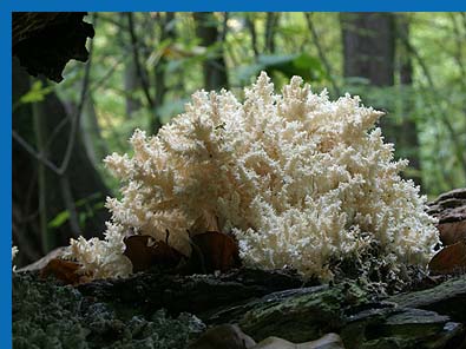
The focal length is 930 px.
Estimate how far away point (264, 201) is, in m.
0.62
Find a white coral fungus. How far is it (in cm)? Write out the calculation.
Pixel: (267, 183)
Edge pixels: (107, 201), (415, 186)
Size in the image = sqrt((415 - 107)^2 + (201 - 186)^2) = 308 px
Actual size: about 21.0 cm
Depth = focal length * actual size / size in the image = 930 * 21.0 / 308 = 63.4 cm
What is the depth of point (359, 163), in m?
0.64
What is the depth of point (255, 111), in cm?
65.0
